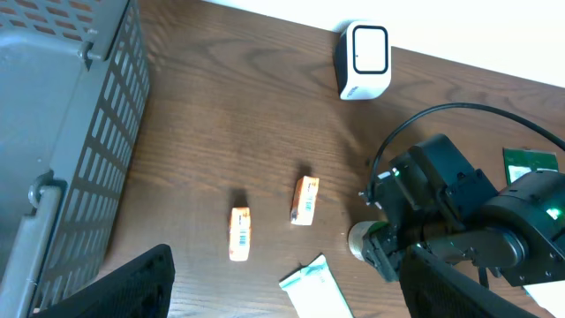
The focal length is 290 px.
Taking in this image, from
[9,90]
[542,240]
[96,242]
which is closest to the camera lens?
[542,240]

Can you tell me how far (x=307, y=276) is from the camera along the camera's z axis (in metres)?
0.459

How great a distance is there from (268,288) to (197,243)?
0.441 ft

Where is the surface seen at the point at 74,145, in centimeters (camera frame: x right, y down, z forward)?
(-17.2, -1.1, 23.3)

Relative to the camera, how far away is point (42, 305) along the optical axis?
8.53 inches

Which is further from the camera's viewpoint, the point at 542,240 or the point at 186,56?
the point at 186,56

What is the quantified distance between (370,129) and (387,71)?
112 mm

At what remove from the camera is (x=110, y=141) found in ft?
0.988

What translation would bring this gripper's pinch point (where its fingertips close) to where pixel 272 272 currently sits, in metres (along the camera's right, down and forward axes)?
(-0.019, 0.150, 0.368)

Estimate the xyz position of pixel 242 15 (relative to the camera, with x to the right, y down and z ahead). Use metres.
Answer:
(-0.081, -0.277, 0.551)

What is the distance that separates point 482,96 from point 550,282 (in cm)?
57.8

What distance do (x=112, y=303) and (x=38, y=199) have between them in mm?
204

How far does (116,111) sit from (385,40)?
45.2cm

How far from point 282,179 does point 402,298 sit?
300 millimetres

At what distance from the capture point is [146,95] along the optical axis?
435mm

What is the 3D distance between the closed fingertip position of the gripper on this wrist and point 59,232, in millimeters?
215

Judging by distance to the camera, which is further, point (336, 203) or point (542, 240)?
point (336, 203)

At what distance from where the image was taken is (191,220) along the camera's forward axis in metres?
0.450

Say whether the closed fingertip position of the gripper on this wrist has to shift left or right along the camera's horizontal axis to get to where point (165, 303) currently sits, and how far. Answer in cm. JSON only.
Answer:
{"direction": "left", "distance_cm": 3.8}

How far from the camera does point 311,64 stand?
0.564m

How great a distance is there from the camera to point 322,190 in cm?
51.4

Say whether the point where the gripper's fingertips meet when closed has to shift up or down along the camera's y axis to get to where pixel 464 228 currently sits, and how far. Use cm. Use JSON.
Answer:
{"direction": "down", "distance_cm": 2.6}

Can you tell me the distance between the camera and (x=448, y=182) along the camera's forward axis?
0.262 meters

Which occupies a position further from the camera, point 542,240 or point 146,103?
point 146,103

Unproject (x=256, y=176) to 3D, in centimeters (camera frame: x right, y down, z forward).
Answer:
(-4.8, 2.9, 49.0)

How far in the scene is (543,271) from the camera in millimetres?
197

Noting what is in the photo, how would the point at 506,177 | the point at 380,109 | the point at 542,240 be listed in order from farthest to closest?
the point at 506,177 > the point at 380,109 > the point at 542,240
